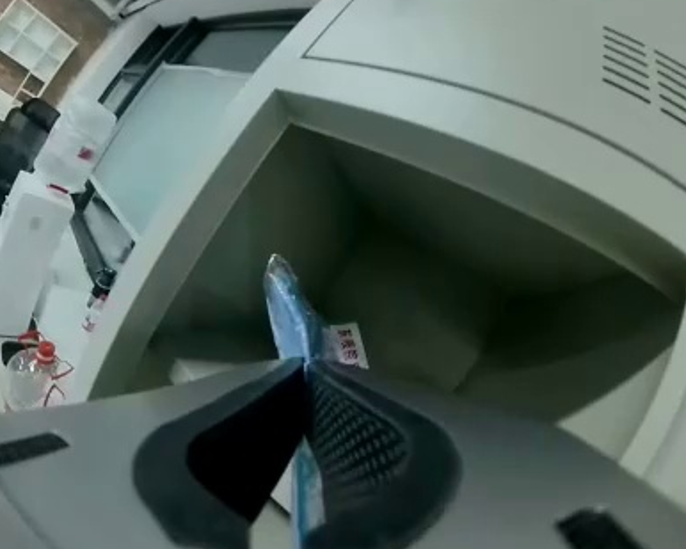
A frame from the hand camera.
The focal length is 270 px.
what is distance of the spot at pixel (265, 25) to the camera
I need it in cm. Leave out the unit. 138.3
how far away is the spot at pixel (132, 143) from the open grey metal locker at pixel (496, 7)
I need it in cm. Leave out the unit. 243.7
How far off is the thin blue-green plastic packet at pixel (288, 306) from whoever took this picture, in cm? Leave out the unit. 13.0
what is distance of the spot at pixel (132, 143) to the camera
I need it in cm. Leave out the unit. 157.0
How far are the spot at pixel (265, 25) and the thin blue-green plastic packet at pixel (288, 306) from each other, in cm? Leave out the unit. 224.5
What depth does the camera see the open grey metal locker at pixel (496, 7) at, in cm? Leave out the unit. 11.0
